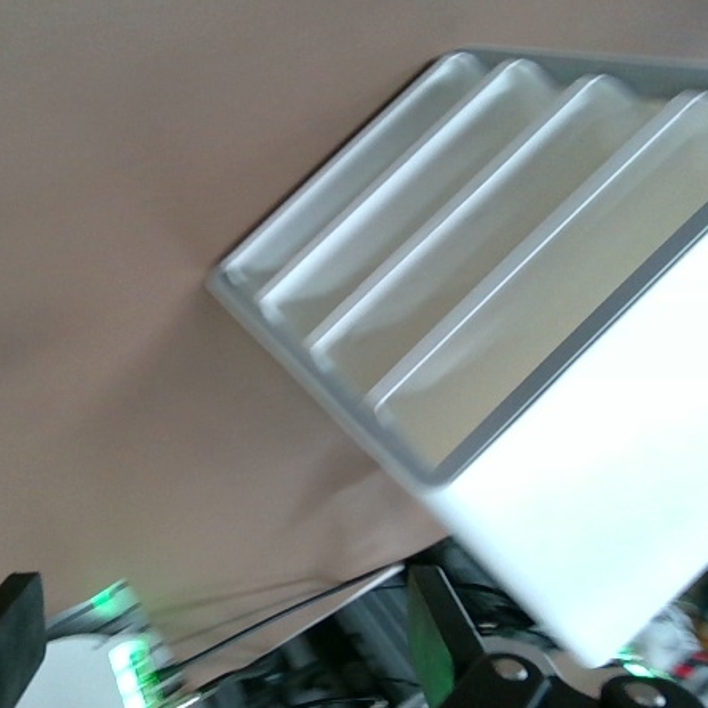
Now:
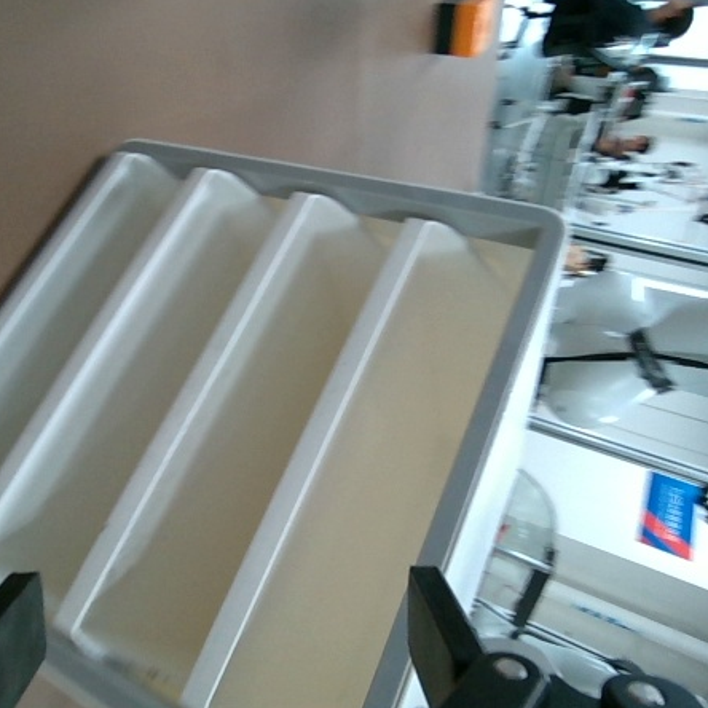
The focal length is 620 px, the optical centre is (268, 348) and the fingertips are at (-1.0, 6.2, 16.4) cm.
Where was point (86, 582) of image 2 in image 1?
[331, 321]
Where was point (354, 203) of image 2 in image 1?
[637, 79]
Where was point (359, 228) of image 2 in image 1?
[637, 104]
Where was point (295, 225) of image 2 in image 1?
[571, 96]
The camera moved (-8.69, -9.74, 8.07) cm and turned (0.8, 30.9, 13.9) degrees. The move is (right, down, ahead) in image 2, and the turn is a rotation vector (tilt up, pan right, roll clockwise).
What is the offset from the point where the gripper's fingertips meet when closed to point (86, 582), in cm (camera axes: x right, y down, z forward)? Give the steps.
Same point in image 1: (331, 321)
Lens distortion: small
Corrected for the turn = (331, 321) rotated by (-0.8, -30.9, -13.9) degrees = (-27, 356)
Shift in y = 356 − 582 = -226 px
Pixels from centre = 356 − 348 = 8 px
Depth = (focal length × move down − pixels from centre × move ahead) / shift = (620 × (-9.74) − 8 × 8.07) / (-226) = (-6038.8 − 64.56) / (-226) = -6103.36 / (-226) = 27.0 cm
Right of the camera = (x − centre x) × depth / focal length = (86 − 268) × 27.0 / 620 = -7.9 cm
Down from the camera = (y − centre y) × depth / focal length = (582 − 348) × 27.0 / 620 = 10.2 cm
From the fingertips = (right, down, depth) − fingertips = (-7.9, 10.2, 27.0) − (-1.0, 6.2, 16.4) = (-6.9, 4.0, 10.6) cm
Between the fingers? no
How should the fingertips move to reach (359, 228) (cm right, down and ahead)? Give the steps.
Same point in image 1: (637, 104)
Lens distortion: small
Corrected for the turn = (637, 104) rotated by (-0.8, -30.9, -13.9) degrees = (212, 109)
Shift in x = 212 − 359 = -147 px
Pixels from centre = 212 − 268 = -56 px
Depth = (focal length × move right − pixels from centre × move ahead) / shift = (620 × (-8.69) − (-56) × 8.07) / (-147) = (-5387.8 − (-451.92)) / (-147) = -4935.88 / (-147) = 33.6 cm
Right of the camera = (x − centre x) × depth / focal length = (359 − 268) × 33.6 / 620 = 4.9 cm
Down from the camera = (y − centre y) × depth / focal length = (228 − 348) × 33.6 / 620 = -6.5 cm
From the fingertips = (right, down, depth) − fingertips = (4.9, -6.5, 33.6) − (-1.0, 6.2, 16.4) = (5.9, -12.7, 17.2) cm
Between the fingers? no
